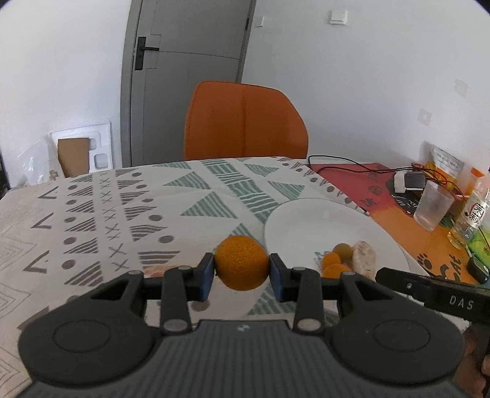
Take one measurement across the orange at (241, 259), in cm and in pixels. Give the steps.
Physical span ≈ 3.5 cm
Endpoints: (239, 235), (244, 291)
Apparent span = √((244 - 239)² + (291 - 235)²) = 56 px
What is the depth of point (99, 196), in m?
0.311
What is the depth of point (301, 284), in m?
0.088
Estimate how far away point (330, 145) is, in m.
1.017
